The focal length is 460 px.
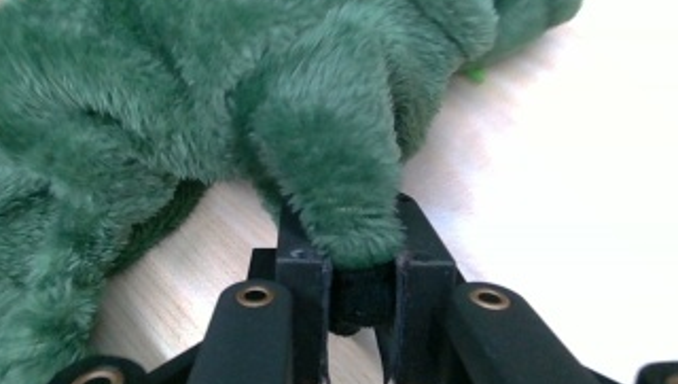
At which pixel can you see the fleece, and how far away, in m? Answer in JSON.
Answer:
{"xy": [327, 175], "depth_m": 0.079}

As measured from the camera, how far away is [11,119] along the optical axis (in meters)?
0.084

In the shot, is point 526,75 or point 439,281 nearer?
point 439,281

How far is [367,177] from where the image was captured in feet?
0.260

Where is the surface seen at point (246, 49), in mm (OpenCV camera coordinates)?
(-17, -26, 82)

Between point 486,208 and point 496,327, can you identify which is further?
point 486,208

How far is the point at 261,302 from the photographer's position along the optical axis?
0.221 feet

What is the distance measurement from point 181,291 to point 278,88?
7.2 cm

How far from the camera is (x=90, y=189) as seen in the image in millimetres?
88

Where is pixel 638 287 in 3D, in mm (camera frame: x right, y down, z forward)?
(80, 25, 130)

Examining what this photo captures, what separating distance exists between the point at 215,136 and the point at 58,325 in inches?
1.89

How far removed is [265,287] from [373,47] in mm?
46

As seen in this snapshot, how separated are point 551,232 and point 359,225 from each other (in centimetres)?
8.1

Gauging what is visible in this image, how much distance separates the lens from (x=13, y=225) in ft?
0.291

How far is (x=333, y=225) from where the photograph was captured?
78mm

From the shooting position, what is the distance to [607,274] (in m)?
0.131

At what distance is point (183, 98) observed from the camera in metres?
0.092

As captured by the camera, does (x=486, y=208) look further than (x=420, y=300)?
Yes
